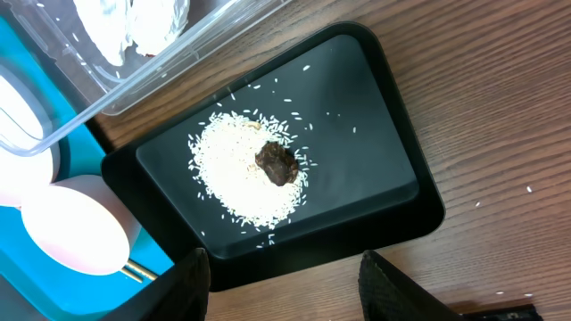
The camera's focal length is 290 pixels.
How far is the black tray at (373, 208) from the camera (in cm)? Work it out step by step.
Real size: about 27.4 cm
Opposite edges: (141, 224), (406, 118)
Size in the image = sqrt((406 - 141)^2 + (224 - 118)^2) = 285 px
Depth = focal length * real size / size in the image = 290 * 27.4 / 285 = 27.9 cm
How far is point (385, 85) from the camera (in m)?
0.232
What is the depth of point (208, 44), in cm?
23.8
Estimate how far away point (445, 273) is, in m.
0.310
